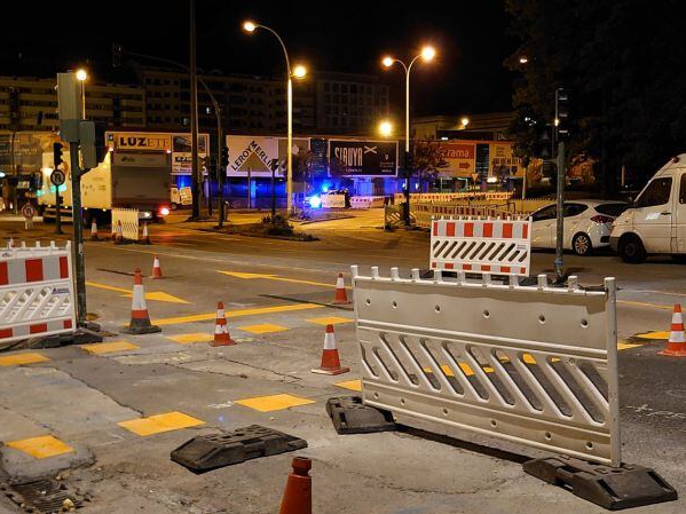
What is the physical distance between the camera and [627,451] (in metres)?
5.75

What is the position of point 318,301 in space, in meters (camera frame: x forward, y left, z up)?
(13.49, 0.39, -0.72)

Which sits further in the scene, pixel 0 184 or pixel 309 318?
pixel 0 184

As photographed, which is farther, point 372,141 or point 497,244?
point 372,141

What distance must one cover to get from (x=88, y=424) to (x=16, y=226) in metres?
34.1

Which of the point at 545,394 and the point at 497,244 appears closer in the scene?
the point at 545,394

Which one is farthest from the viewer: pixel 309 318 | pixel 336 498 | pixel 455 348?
pixel 309 318

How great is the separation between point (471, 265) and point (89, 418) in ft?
33.1

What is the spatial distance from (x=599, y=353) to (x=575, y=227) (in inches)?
728

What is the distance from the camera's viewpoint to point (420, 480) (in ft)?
16.9

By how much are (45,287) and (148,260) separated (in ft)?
36.8

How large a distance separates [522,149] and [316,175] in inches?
913

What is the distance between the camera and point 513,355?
530 centimetres

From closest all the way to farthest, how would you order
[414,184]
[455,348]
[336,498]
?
1. [336,498]
2. [455,348]
3. [414,184]

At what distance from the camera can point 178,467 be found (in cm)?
539

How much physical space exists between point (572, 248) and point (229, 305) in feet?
42.0

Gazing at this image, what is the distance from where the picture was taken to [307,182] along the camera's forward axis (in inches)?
2260

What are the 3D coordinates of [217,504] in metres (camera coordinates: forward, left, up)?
(4.77, 0.72, -1.42)

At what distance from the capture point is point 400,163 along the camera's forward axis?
62.4 m

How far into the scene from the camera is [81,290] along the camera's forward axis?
1048 centimetres

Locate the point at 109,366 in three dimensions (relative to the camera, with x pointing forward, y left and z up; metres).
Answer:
(8.56, 2.43, -1.15)

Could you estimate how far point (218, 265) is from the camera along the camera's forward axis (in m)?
19.6

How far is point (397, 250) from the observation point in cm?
2482
